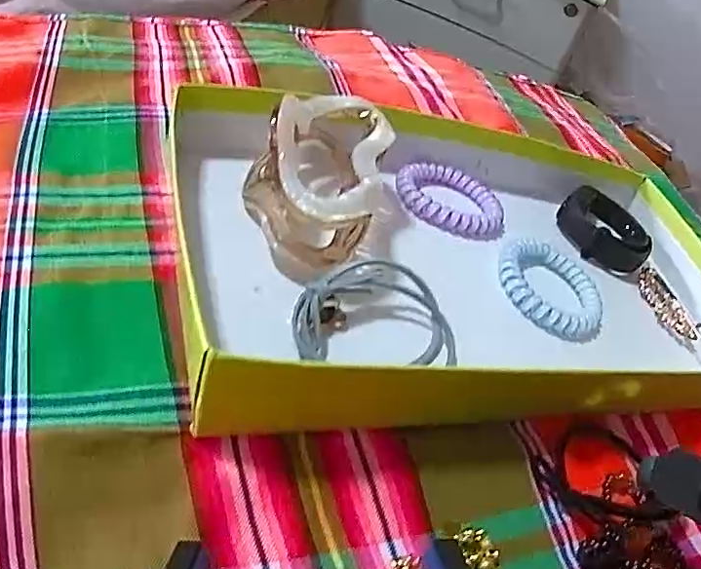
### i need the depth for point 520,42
approximately 899 mm

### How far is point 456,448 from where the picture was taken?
approximately 182 mm

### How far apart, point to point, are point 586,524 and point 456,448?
approximately 53 mm

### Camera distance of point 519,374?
approximately 168 mm

